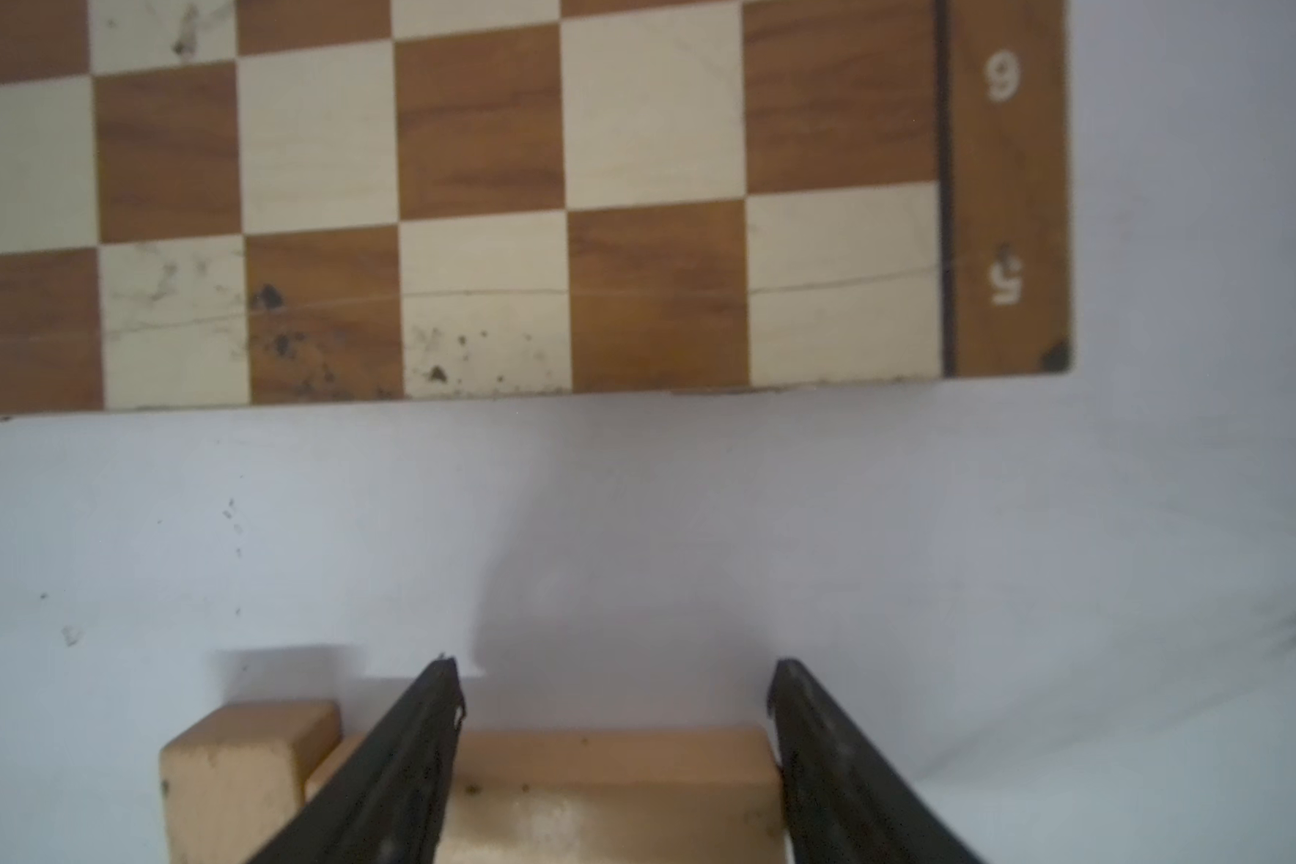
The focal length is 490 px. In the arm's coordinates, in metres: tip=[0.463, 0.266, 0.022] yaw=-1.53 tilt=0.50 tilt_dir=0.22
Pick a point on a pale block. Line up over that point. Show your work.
Pale block: at (609, 784)
Going straight down, the gripper lands at: (616, 673)
Gap right in the picture: about 0.000 m
Gap up in the picture: about -0.013 m
Picture right, in the arm's axes = (cos(yaw), sin(yaw)) = (cos(-1.53), sin(-1.53)) = (0.041, -0.999)
Picture up, in the arm's axes = (-sin(yaw), cos(yaw)) = (0.999, 0.041)
Move = gap right * picture right + gap up * picture up = 0.000 * (0.041, -0.999) + (-0.013) * (0.999, 0.041) = (-0.013, -0.001) m
Target = tip + move = (0.463, 0.266) + (-0.013, -0.001) = (0.450, 0.265) m
Distance to move = sqrt((-0.013)^2 + (-0.001)^2) = 0.013 m
Lined up before the move (within 0.02 m)? 0.013 < 0.02, so yes
